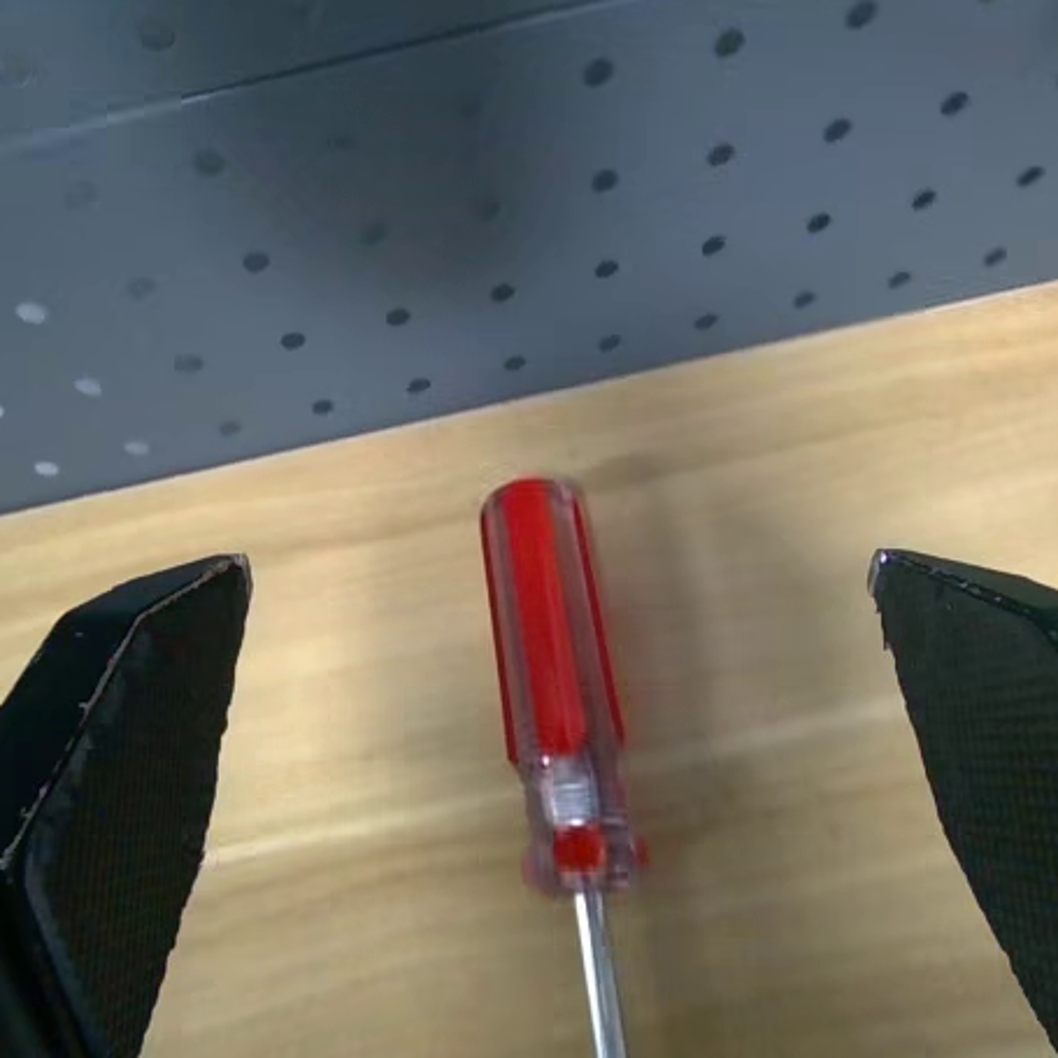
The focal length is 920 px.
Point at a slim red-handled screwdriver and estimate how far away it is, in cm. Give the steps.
Location: (547, 642)
Opposite edges: (518, 774), (620, 761)
Span in the image = sqrt((620 - 518)^2 + (774 - 761)^2) = 103 px
Actual span ≈ 1.9 cm
Distance = focal length * actual span / span in the image = 920 * 1.9 / 103 = 17.0 cm
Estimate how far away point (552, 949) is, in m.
0.175
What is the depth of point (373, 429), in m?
0.243
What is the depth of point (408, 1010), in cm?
17.2
